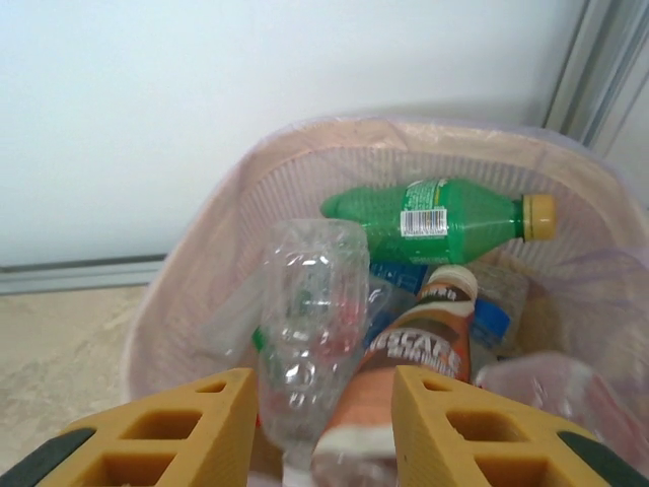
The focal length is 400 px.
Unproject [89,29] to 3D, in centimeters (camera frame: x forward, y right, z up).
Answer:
(41.0, -24.1, 21.9)

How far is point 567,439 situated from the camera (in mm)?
61

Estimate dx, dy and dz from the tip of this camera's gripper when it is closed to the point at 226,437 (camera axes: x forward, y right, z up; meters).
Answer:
(-0.025, -0.017, 0.000)

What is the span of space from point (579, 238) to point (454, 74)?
268mm

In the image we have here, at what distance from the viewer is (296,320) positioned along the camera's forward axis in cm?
21.5

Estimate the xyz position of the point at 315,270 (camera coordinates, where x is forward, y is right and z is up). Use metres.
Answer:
(0.215, -0.003, -0.016)

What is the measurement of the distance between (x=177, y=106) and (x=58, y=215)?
12.89 inches

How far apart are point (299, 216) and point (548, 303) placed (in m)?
0.19

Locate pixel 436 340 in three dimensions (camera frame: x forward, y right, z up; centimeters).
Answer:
(19.7, 5.7, -4.9)

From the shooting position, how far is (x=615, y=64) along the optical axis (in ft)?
1.09

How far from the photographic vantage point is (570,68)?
367mm

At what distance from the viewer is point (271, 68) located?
1.444ft

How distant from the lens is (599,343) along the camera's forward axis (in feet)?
0.69

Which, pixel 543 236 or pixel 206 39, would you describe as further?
pixel 206 39

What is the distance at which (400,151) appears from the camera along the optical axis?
0.28 meters

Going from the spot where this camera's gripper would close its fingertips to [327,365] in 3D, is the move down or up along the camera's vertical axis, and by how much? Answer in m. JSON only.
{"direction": "down", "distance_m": 0.033}

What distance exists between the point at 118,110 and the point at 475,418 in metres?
0.53

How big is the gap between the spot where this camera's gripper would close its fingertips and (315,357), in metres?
0.12

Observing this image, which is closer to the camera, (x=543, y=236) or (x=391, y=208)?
(x=543, y=236)

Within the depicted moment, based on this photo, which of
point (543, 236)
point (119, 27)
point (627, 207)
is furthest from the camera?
point (119, 27)

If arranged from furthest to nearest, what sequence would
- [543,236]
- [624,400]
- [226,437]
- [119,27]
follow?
[119,27] > [543,236] > [624,400] > [226,437]

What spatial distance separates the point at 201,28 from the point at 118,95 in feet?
0.46

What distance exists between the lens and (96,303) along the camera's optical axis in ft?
1.97

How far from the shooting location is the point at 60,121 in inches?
19.72

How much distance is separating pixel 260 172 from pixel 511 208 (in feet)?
0.56

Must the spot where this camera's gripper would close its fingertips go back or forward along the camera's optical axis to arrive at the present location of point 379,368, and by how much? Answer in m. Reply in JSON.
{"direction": "forward", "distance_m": 0.092}

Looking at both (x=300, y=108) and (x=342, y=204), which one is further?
(x=300, y=108)
